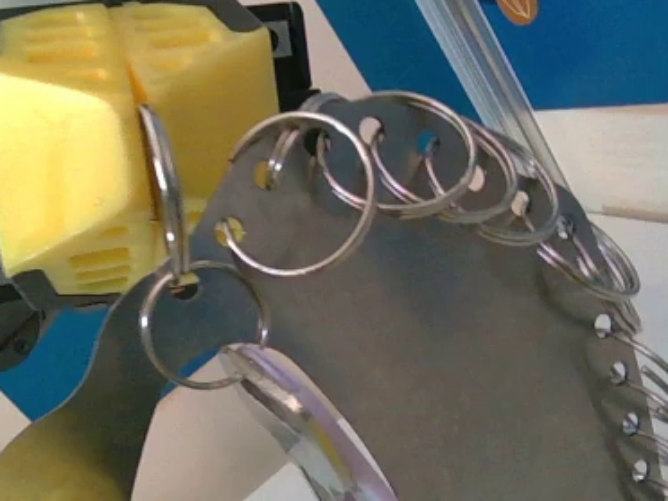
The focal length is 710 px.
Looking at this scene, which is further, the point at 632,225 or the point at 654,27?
the point at 632,225

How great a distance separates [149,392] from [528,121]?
0.823 metres

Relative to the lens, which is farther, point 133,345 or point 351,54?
point 351,54

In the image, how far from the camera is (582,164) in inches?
33.14

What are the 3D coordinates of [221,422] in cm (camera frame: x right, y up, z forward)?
(-13.1, -20.2, 80.6)

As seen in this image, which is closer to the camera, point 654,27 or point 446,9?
point 654,27

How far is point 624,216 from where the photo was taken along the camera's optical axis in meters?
0.838

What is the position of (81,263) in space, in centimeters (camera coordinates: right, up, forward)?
(-4.0, -0.2, 11.0)

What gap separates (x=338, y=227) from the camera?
0.117m

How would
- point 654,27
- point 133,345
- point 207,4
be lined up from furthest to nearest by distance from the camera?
point 654,27 → point 207,4 → point 133,345

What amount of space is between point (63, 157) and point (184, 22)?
43 millimetres

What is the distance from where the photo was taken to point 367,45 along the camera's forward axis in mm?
811

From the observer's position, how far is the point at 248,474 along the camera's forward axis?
0.828 metres

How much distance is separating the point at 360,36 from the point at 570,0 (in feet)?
0.724

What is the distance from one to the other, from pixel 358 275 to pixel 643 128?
0.686 metres

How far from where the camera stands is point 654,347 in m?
0.612

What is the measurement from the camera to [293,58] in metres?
0.185

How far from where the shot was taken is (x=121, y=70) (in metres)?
0.102

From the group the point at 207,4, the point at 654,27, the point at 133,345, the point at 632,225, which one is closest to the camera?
the point at 133,345

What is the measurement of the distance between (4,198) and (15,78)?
18 millimetres

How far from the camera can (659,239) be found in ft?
2.421

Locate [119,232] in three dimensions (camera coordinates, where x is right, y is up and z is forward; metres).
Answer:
(-0.031, 0.003, 0.100)

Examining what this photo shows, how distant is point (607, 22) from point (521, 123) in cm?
20.0
